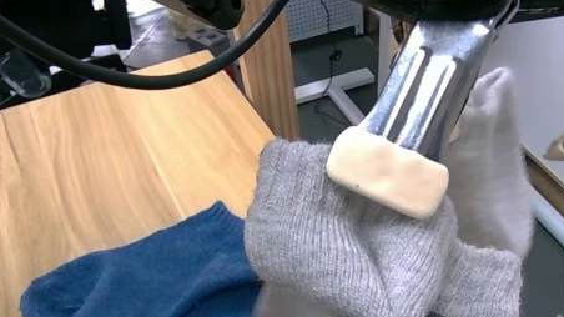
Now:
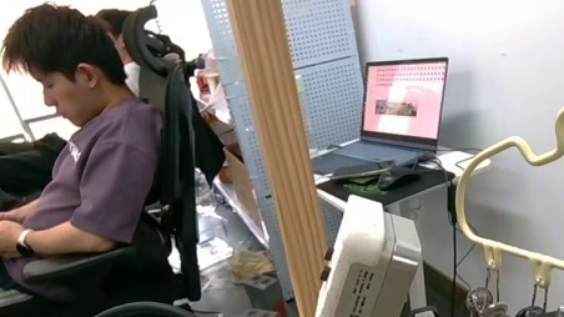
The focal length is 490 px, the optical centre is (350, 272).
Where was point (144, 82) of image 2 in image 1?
out of view
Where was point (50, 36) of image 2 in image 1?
out of view
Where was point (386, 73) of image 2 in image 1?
out of view
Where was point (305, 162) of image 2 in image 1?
out of view
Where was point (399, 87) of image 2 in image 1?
out of view
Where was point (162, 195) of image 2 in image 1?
out of view
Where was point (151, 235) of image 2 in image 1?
out of view
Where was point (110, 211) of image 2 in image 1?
out of view
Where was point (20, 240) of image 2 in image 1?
out of view
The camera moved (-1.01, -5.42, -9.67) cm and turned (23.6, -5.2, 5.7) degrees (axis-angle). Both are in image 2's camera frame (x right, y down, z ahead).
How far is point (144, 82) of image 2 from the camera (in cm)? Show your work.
Match in image 1: out of view, so can't triangulate
Estimated depth ≈ 127.4 cm
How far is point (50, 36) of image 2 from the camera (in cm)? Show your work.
Match in image 1: out of view, so can't triangulate
Estimated depth ≈ 104.7 cm
